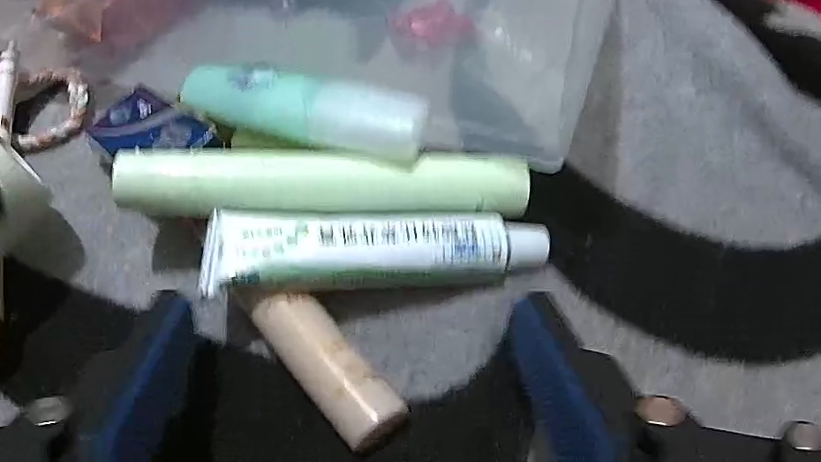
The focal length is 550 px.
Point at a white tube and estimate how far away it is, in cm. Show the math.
Location: (360, 251)
Opposite edges: (373, 215), (373, 287)
Span in the image = 287 - 215 = 72 px
Actual span: about 1.7 cm
Depth = focal length * actual span / span in the image = 550 * 1.7 / 72 = 13.0 cm
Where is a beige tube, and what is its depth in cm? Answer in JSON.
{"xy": [328, 363], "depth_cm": 11.0}
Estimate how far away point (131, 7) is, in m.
0.162
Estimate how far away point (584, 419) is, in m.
0.076
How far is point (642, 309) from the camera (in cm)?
12.3
